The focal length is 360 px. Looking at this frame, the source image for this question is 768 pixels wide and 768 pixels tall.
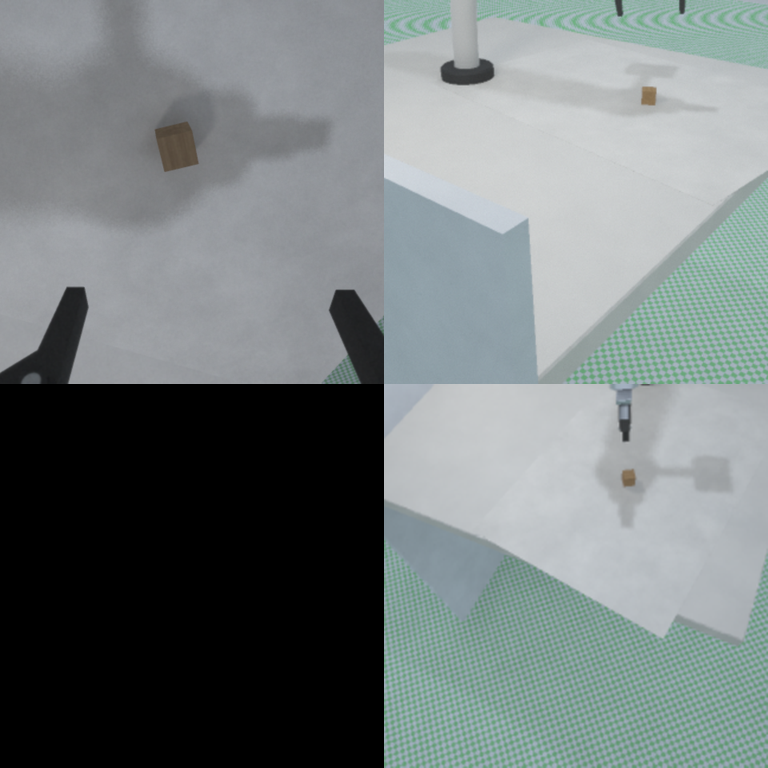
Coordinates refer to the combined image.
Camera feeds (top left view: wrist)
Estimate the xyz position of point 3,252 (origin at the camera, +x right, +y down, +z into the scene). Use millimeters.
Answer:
(-136, 43, 250)

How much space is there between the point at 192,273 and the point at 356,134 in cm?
15.3

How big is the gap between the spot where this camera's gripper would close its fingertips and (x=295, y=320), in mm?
227

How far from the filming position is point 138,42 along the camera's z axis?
0.205 metres

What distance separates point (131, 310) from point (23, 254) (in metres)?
0.096

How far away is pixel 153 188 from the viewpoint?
0.245m

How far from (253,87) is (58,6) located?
0.121 metres

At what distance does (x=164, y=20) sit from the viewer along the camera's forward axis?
0.663ft

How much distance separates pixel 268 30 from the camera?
0.213 metres

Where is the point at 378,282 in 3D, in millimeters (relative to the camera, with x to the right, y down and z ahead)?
(154, 75, 309)

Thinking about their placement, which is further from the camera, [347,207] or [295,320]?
[295,320]

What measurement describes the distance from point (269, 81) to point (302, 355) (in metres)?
0.249

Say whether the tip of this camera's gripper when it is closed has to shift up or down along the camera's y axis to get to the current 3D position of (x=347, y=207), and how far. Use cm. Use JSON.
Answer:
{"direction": "up", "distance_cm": 2.4}

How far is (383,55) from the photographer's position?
229 millimetres

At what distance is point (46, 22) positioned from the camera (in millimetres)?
193

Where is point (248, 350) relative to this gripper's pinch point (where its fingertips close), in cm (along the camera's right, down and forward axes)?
(4.5, 10.6, 20.6)

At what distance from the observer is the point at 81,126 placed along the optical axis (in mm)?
220

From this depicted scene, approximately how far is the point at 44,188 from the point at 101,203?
0.127ft

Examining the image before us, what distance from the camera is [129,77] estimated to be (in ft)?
0.696

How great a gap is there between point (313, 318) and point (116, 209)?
198 mm

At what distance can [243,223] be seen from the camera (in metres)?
0.267

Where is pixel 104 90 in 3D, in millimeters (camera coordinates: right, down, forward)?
(-53, -61, 213)
